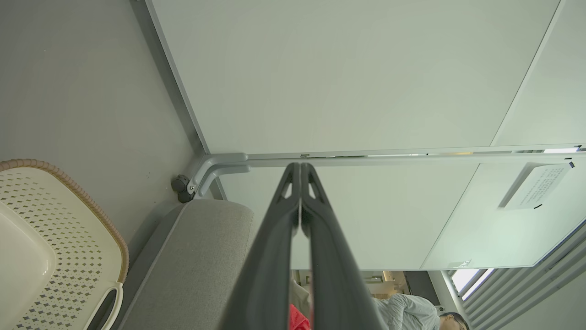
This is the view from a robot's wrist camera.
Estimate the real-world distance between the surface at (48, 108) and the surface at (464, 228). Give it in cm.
I'd say 167.7 cm.
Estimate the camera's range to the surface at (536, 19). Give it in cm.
It's about 56.6 cm away.
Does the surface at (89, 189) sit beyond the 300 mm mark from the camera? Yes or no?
yes
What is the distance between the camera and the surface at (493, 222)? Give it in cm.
114.5 cm, roughly.
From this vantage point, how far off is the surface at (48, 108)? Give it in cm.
42.8 cm or so.
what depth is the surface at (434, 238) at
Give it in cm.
Somewhere near 125.8 cm.
